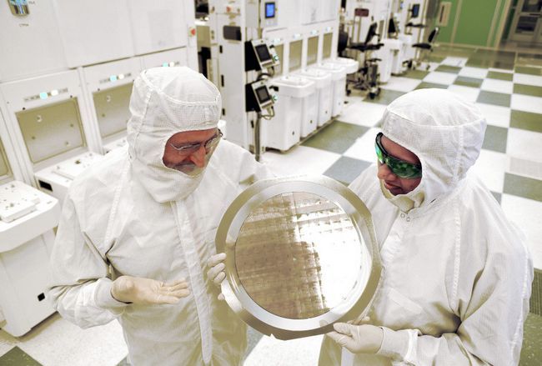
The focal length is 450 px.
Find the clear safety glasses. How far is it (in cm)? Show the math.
Pixel: (198, 146)
Opposite edges: (178, 151), (223, 135)
Size in the image = √((223 − 178)² + (151 − 135)²) = 48 px
Real size ≈ 11.5 cm
Distance from the camera = focal length × real size ÷ size in the image = 450 × 11.5 ÷ 48 = 107.8 cm
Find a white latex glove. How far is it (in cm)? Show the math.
Pixel: (148, 290)
Opposite edges: (111, 289), (189, 292)
Size in the image = √((189 − 111)² + (292 − 289)²) = 78 px
Real size ≈ 18.0 cm
Distance from the camera = focal length × real size ÷ size in the image = 450 × 18.0 ÷ 78 = 103.8 cm
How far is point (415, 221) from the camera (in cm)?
109.4
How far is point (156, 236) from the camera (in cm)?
111.6
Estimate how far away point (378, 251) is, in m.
1.09
